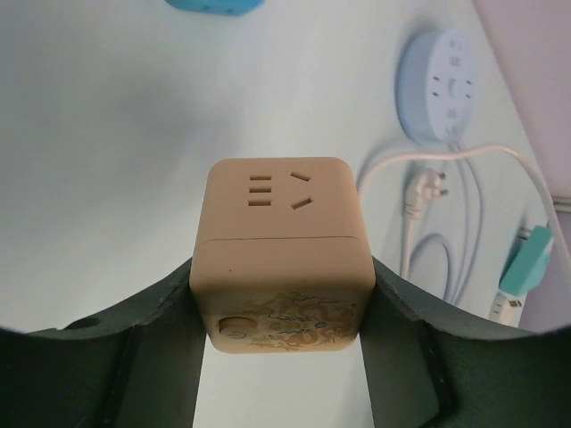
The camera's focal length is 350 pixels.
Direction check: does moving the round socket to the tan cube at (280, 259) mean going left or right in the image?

left

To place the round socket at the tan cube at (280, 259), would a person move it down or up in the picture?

down

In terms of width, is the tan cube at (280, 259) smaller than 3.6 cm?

no

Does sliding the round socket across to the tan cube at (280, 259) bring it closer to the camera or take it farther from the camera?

closer

